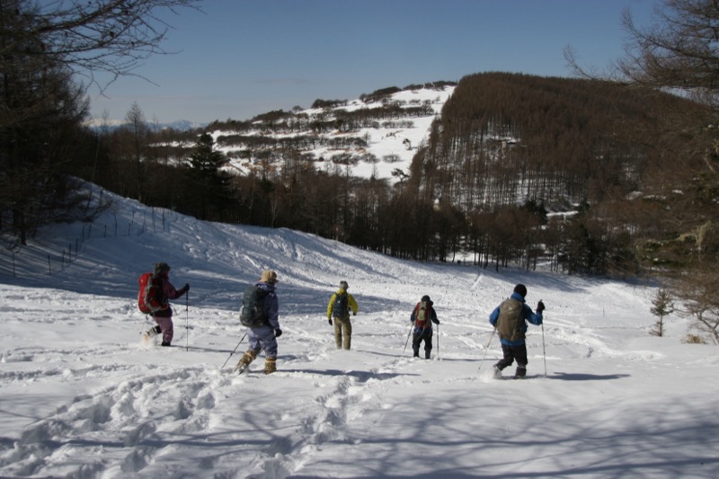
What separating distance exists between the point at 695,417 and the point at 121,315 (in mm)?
13961

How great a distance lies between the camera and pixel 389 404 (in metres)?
5.70

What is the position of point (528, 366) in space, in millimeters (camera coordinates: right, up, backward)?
(3625, -2712, -9906)

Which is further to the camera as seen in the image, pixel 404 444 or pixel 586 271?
pixel 586 271

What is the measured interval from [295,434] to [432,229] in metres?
60.0

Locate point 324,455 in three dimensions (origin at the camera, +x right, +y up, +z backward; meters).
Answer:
(-0.31, -1.94, -4.17)

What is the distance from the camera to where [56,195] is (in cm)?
2403

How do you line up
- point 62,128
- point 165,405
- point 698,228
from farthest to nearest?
point 62,128 → point 698,228 → point 165,405

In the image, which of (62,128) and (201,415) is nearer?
(201,415)

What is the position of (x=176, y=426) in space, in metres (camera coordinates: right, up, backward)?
(-1.86, -1.90, -4.71)

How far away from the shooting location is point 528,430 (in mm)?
4852

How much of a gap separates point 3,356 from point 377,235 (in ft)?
183

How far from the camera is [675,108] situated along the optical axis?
31.3 ft

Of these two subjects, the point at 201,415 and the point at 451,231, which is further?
the point at 451,231

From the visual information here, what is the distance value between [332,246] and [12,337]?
37.6 m

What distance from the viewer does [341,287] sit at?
11148 millimetres

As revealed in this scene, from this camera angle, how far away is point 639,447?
168 inches

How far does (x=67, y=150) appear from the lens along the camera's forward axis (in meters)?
23.5

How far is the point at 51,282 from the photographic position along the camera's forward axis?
69.0 ft

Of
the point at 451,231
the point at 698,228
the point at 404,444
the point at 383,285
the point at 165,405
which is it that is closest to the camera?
the point at 404,444

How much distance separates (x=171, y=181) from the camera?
161 feet

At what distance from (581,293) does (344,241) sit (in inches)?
1119

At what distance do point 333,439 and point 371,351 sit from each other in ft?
22.2
